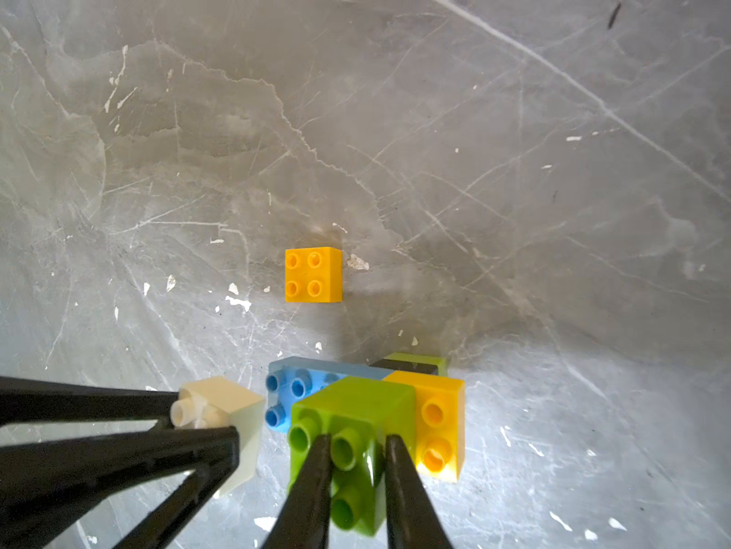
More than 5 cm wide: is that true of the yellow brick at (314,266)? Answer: No
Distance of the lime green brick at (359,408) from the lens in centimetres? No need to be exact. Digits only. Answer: 9
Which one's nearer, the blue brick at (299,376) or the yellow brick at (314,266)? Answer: blue brick
